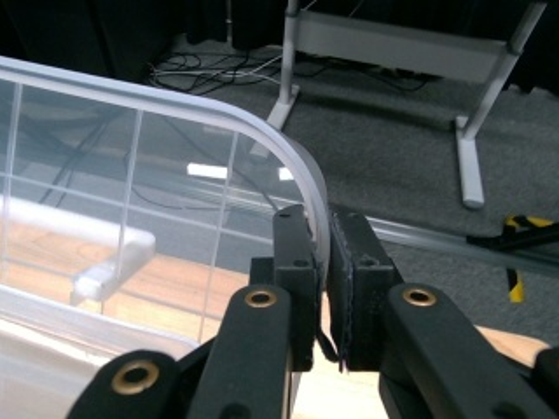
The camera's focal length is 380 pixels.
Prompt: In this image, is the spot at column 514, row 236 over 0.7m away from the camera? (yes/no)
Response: yes

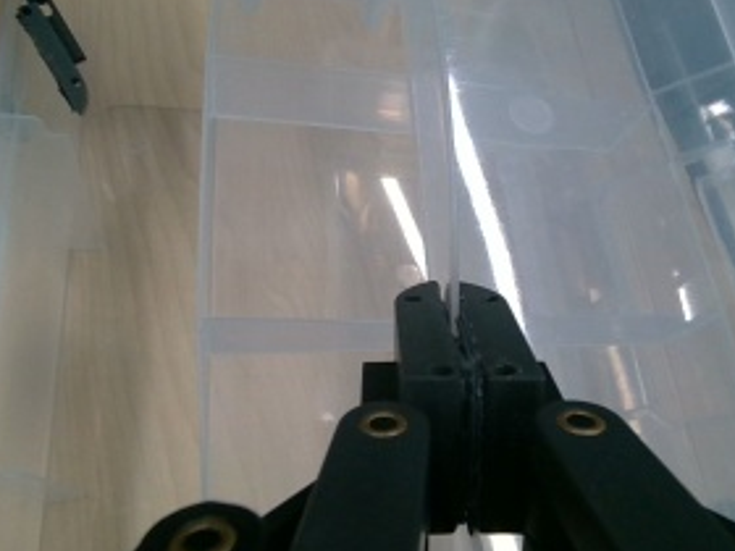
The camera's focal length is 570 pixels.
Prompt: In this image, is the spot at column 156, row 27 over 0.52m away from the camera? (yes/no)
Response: no

